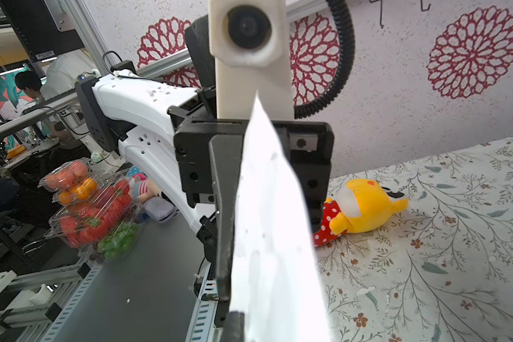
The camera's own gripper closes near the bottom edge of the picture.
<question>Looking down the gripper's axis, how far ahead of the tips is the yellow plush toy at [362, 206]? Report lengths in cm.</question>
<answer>32.7</answer>
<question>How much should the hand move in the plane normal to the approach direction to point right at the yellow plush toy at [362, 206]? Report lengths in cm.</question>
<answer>20.0 right, 15.7 down</answer>
